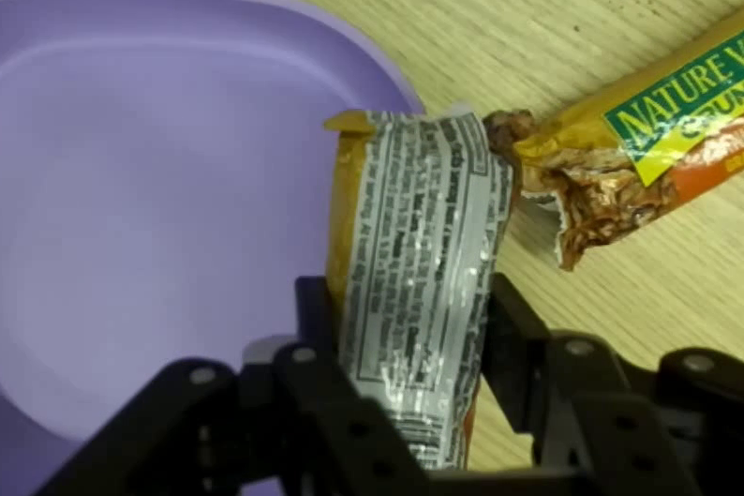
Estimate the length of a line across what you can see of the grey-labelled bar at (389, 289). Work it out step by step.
Physical size ≈ 3.6 cm
Endpoints: (328, 290), (489, 289)
Apparent size = √((489 − 328)² + (290 − 289)²) = 161 px
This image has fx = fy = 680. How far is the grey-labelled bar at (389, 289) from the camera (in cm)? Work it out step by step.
Distance from the camera = focal length × physical size / apparent size = 680 × 3.6 / 161 = 15.2 cm
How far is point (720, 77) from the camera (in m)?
0.189
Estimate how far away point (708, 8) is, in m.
0.209
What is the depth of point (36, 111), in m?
0.237
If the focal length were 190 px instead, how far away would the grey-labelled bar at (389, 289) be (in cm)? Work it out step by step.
Distance from the camera = focal length × physical size / apparent size = 190 × 3.6 / 161 = 4.2 cm
